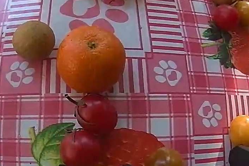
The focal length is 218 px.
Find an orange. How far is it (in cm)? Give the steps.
Pixel: (90, 58)
Edges: (56, 59), (125, 59)
Size in the image = 125 - 56 = 69 px
Real size: about 3.7 cm
Distance from the camera = focal length * real size / size in the image = 218 * 3.7 / 69 = 11.7 cm
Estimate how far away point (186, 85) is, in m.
0.138
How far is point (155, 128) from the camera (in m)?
0.133
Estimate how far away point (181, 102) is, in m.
0.136
